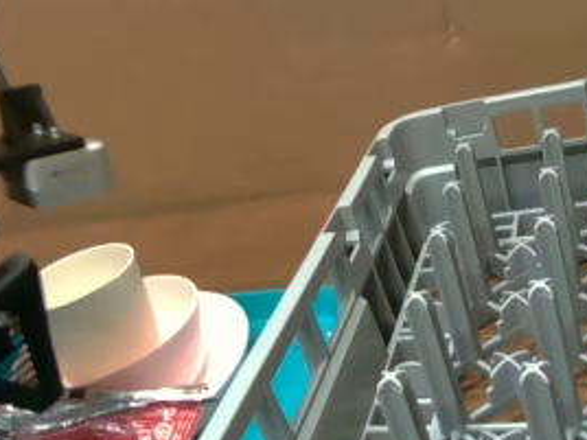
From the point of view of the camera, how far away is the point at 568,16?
537 mm

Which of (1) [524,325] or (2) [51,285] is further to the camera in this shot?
(2) [51,285]

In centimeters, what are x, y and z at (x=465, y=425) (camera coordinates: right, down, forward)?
(8.1, 9.6, 32.7)

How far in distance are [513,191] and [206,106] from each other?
34.3cm

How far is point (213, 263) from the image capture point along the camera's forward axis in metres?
0.65

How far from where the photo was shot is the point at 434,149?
0.49 m

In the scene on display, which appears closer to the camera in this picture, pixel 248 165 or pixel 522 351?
pixel 522 351

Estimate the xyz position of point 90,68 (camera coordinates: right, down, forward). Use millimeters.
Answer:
(-204, -155, 747)

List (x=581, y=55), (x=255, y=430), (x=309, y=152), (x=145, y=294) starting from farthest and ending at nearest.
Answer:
(x=309, y=152)
(x=581, y=55)
(x=145, y=294)
(x=255, y=430)

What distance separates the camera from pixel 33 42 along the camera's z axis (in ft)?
2.50

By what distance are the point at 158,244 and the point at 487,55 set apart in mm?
370

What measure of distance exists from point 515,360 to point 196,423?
0.588 feet

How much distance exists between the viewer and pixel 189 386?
0.42 metres

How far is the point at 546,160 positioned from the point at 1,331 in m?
0.33

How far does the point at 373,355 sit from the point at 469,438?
0.242ft

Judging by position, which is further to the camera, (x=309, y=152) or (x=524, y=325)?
(x=309, y=152)

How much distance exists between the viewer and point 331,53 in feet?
2.07

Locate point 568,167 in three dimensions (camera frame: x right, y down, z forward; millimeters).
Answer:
(186, -36, 464)

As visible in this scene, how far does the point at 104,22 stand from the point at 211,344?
0.40 metres

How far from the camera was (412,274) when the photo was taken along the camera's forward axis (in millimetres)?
462

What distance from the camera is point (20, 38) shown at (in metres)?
0.76

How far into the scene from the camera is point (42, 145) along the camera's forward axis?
346 millimetres

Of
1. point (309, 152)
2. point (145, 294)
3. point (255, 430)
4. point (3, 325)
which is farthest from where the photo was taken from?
point (309, 152)
